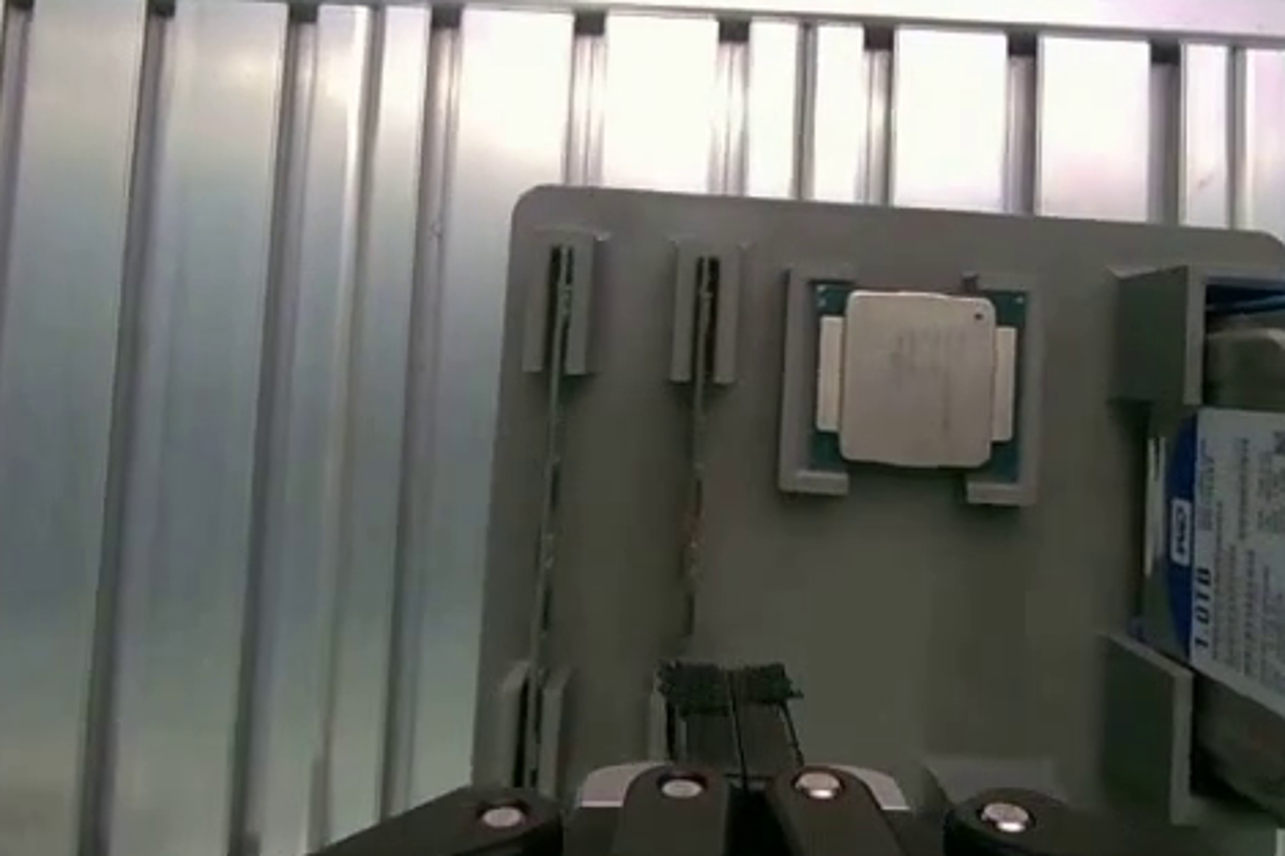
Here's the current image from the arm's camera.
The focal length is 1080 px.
The camera is separated from the square silver processor seen at (922, 351) by 26.7 cm.
A grasp on the square silver processor seen at (922, 351) requires a jaw opening of about 3.7 cm.
